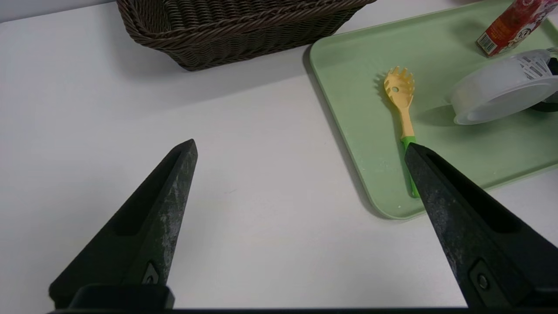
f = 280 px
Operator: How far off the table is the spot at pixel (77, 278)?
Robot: around 26 centimetres
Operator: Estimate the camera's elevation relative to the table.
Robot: around 33 centimetres
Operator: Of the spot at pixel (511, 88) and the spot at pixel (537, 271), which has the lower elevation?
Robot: the spot at pixel (511, 88)
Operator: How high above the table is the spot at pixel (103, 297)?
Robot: around 26 centimetres
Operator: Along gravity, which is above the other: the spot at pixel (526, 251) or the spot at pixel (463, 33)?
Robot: the spot at pixel (526, 251)
